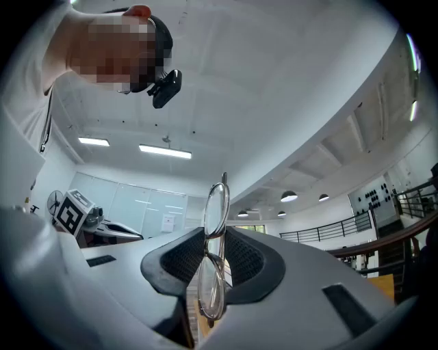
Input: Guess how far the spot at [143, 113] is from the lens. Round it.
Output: 240cm.
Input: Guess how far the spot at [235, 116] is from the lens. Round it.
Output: 261cm.
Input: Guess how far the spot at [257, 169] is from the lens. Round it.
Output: 198cm.
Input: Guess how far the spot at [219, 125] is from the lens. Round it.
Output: 283cm.
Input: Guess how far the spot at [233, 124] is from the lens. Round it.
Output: 280cm.
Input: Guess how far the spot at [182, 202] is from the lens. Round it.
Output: 321cm.
